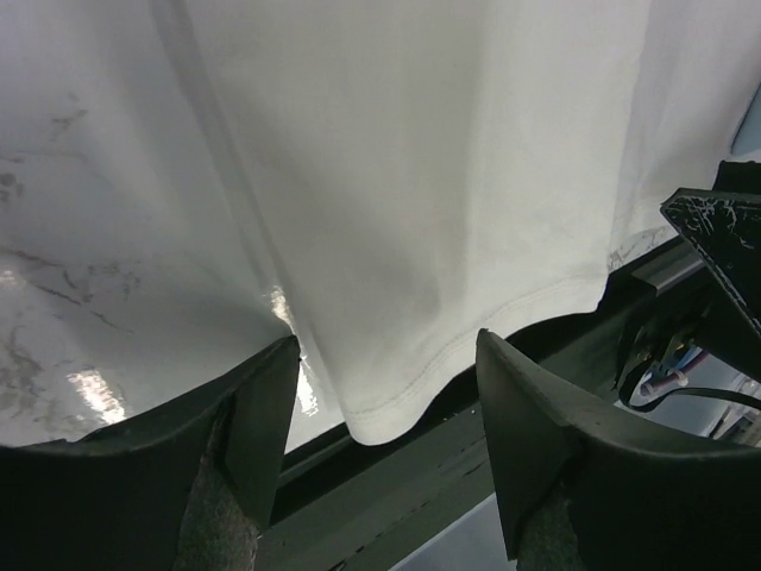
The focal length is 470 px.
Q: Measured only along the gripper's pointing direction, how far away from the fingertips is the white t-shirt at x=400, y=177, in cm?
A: 2.9cm
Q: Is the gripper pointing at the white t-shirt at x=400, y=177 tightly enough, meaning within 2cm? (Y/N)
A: N
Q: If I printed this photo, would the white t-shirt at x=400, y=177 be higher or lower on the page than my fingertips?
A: higher
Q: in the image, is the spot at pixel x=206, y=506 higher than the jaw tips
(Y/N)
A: N
